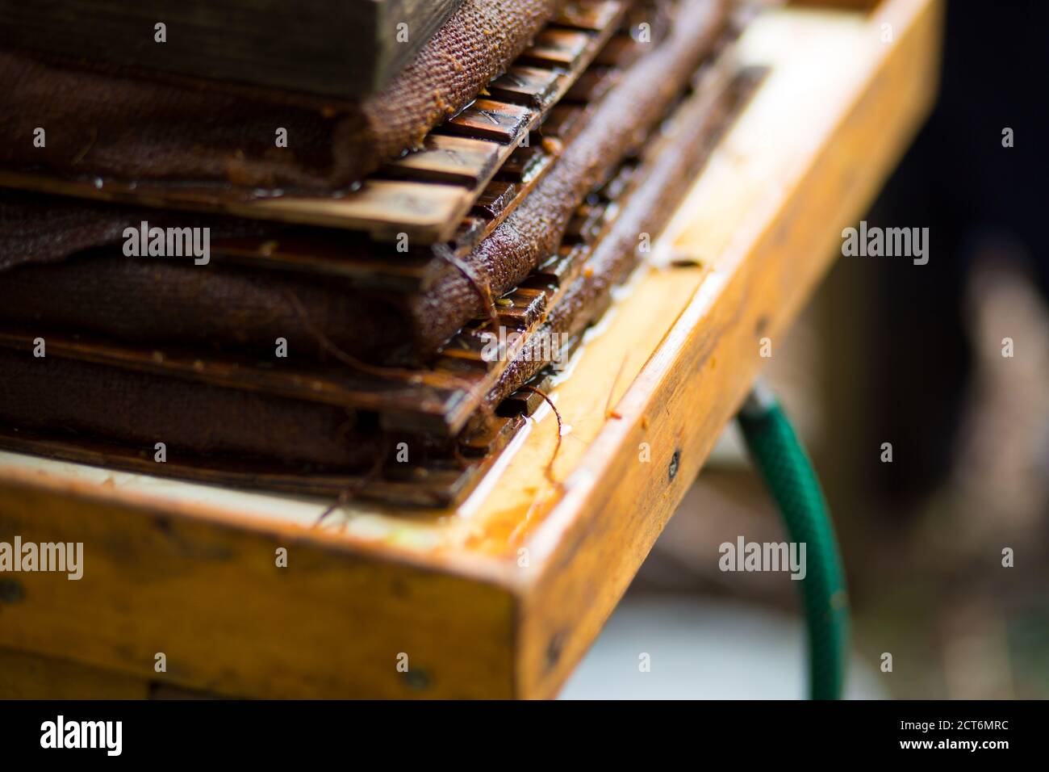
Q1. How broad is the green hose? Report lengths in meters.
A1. 0.029 m

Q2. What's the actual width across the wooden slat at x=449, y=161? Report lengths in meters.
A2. 0.024 m

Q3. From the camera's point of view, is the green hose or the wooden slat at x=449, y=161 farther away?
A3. The green hose

